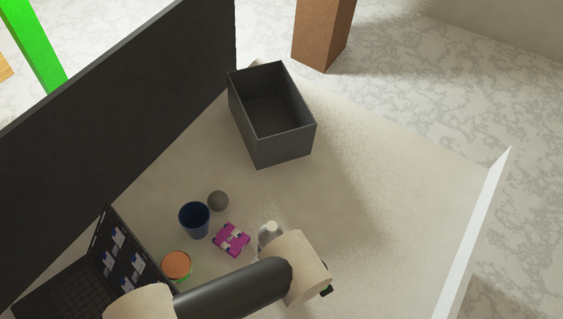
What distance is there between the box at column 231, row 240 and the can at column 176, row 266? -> 168 mm.
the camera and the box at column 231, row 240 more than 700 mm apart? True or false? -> True.
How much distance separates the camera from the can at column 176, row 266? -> 1137 mm.
